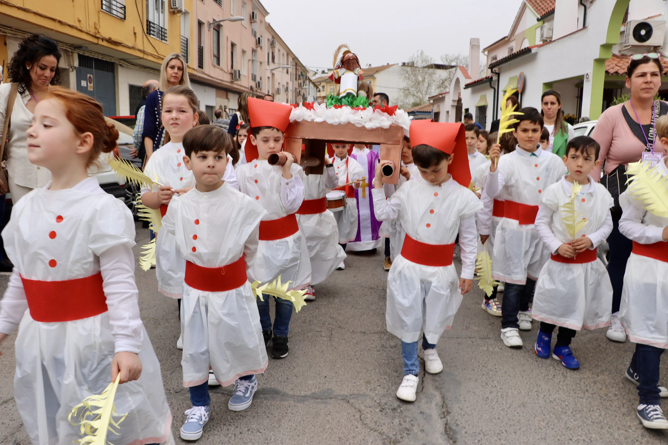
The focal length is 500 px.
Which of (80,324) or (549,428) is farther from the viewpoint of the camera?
(549,428)

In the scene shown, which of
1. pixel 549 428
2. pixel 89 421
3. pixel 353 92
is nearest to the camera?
pixel 89 421

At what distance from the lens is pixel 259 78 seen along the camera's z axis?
37594mm

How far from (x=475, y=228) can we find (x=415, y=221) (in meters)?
0.41

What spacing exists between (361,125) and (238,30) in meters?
30.0

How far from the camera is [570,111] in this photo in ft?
57.3

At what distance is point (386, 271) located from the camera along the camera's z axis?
20.1 ft

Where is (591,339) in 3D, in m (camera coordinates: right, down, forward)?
(2.07, 0.94, 4.04)

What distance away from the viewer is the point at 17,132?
433 cm

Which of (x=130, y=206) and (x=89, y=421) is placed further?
(x=130, y=206)

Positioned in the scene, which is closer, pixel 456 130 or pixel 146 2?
pixel 456 130

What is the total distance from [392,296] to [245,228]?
1.15 metres

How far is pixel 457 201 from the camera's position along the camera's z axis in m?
3.21

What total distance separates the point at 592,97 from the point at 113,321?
14.6 m

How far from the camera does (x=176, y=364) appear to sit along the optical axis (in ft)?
11.4

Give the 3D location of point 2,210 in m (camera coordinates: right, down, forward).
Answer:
(-3.50, -0.13, 5.31)

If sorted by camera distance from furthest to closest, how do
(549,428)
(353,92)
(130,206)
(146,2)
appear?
(146,2), (130,206), (353,92), (549,428)

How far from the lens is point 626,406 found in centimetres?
301

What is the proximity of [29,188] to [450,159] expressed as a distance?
3.65m

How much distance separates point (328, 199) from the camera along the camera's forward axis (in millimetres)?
5621

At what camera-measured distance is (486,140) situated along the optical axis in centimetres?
652

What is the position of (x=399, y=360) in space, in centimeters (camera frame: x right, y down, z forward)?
(47, 100, 363)

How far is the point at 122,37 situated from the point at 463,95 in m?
17.1
